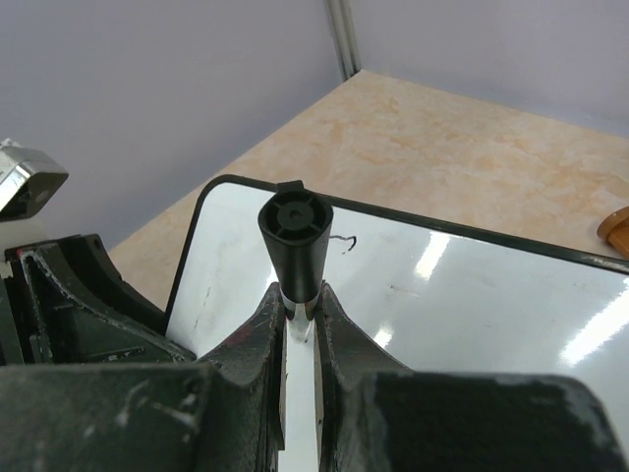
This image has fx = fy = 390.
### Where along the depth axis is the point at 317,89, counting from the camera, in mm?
The point at 317,89 sits about 735 mm away.

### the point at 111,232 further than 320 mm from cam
yes

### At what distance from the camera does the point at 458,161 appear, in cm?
About 49.1 cm from the camera.

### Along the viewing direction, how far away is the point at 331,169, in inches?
Maybe 21.6 in.

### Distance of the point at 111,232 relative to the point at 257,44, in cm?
That's roughly 38.2 cm.

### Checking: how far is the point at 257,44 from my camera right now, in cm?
The camera is 62.0 cm from the point at 257,44.

